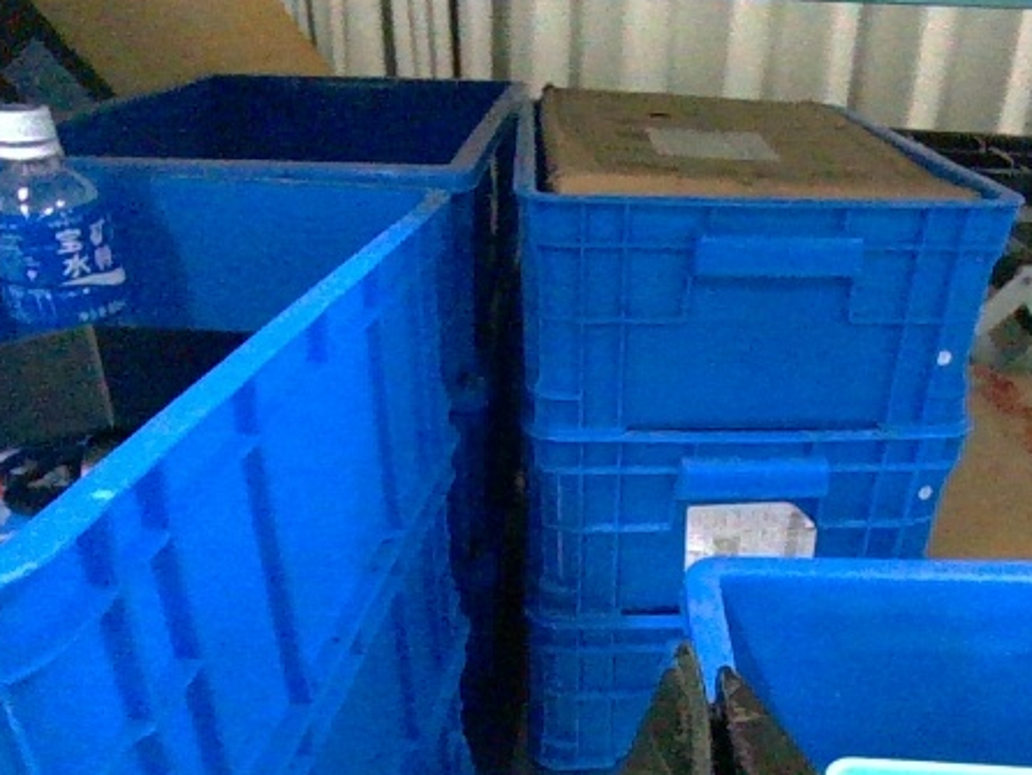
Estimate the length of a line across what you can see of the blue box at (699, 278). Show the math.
Actual size ≈ 29.8 cm
Edges: (524, 270), (984, 291)
Apparent size = √((984 - 524)² + (291 - 270)²) = 460 px
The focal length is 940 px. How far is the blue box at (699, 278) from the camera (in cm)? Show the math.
Distance = focal length · actual size / apparent size = 940 · 29.8 / 460 = 60.9 cm
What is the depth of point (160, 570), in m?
0.271
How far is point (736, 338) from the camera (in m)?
0.607
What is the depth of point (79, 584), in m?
0.233
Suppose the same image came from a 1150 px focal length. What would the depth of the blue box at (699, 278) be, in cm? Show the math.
Distance = focal length · actual size / apparent size = 1150 · 29.8 / 460 = 74.5 cm
